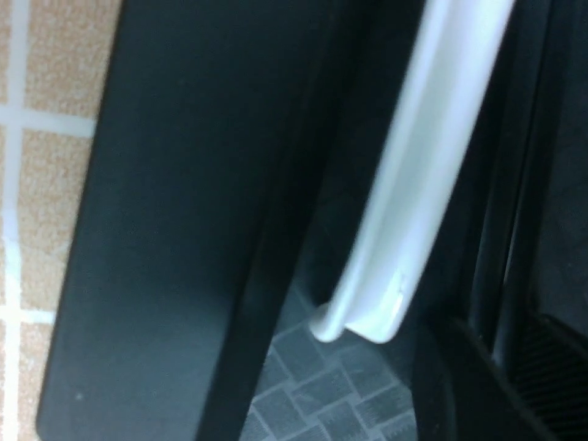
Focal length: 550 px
[request] From the camera's point of view, which is nearer: point 202,229 or point 296,315?
[reply] The closer one is point 202,229.
[request] Which is farther out, point 147,168 or point 541,391?
[reply] That would be point 541,391.
[request] Is point 520,92 less than 2 in out from the lens? Yes or no?
[reply] no
[request] Compared to point 427,175, how much farther from the lens is point 471,288?
[reply] Point 471,288 is farther by 1.1 in.
